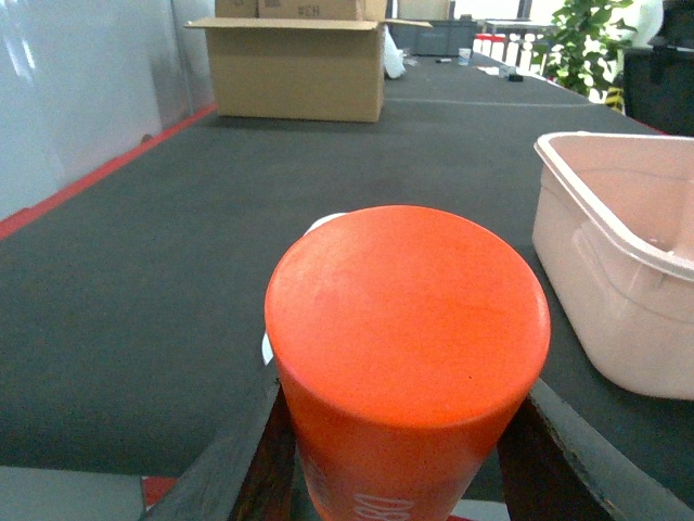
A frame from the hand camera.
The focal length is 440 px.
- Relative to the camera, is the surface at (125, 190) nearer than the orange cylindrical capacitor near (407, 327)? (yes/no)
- no
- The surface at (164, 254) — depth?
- 57.5 cm
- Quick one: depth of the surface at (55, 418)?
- 36.1 cm
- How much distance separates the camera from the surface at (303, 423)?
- 7.3 cm
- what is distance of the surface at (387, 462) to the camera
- 6.6 cm
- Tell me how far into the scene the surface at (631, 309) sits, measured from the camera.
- 32.7 cm
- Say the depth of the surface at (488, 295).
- 7.0 cm
